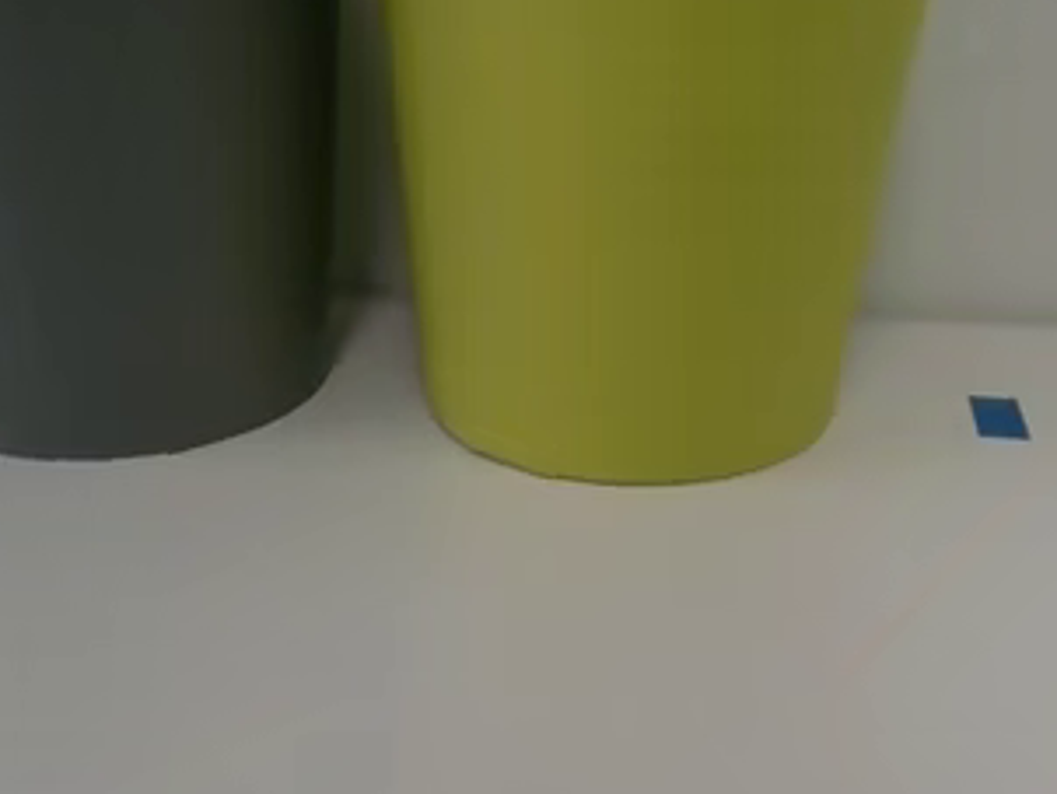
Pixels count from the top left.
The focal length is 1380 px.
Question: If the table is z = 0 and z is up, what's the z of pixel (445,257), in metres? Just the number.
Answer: 0.071

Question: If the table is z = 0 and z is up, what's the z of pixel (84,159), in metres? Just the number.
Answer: 0.109

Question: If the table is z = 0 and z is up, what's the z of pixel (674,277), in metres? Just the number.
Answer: 0.077

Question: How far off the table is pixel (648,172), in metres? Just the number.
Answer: 0.111

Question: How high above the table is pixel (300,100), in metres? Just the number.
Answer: 0.117

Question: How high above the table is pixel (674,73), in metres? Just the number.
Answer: 0.140

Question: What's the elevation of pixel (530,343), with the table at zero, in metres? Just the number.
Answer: 0.050

